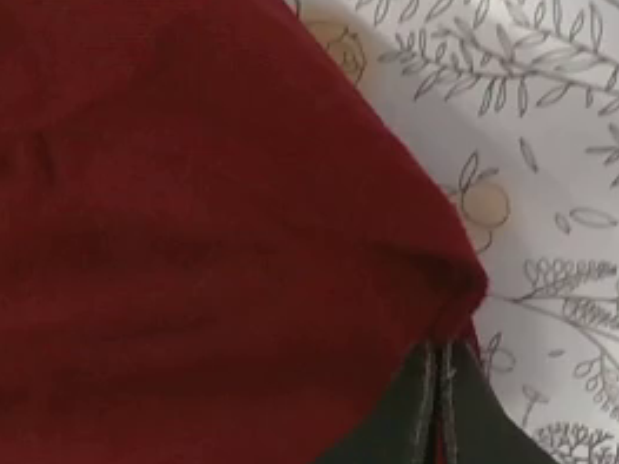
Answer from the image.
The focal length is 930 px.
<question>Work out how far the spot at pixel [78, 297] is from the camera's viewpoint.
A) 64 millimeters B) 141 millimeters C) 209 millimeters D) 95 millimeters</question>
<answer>C) 209 millimeters</answer>
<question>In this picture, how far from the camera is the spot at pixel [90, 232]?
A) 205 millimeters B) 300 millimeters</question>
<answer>A) 205 millimeters</answer>
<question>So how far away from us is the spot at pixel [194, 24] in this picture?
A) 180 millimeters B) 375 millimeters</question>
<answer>A) 180 millimeters</answer>
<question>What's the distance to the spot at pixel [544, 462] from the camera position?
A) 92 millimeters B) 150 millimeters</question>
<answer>A) 92 millimeters</answer>
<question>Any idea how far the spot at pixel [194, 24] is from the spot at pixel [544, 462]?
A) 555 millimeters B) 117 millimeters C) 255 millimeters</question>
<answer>B) 117 millimeters</answer>
